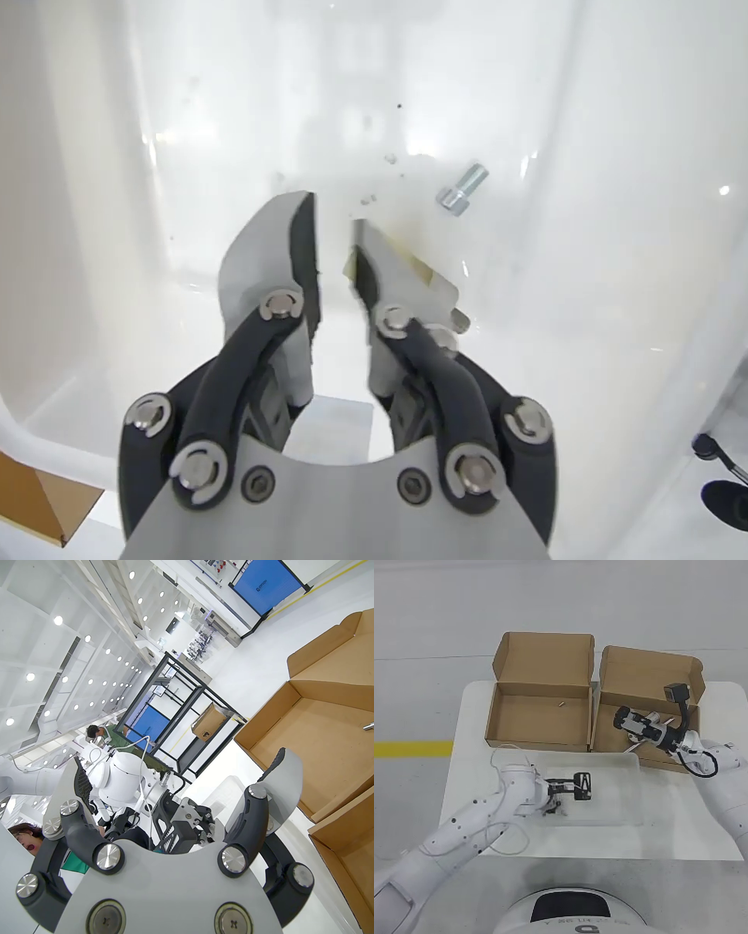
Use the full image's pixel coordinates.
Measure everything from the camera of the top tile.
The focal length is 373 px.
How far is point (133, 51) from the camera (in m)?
0.159
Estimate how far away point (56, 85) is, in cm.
17.2
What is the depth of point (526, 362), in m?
0.177
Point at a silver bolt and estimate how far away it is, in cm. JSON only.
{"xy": [460, 189], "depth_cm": 15.3}
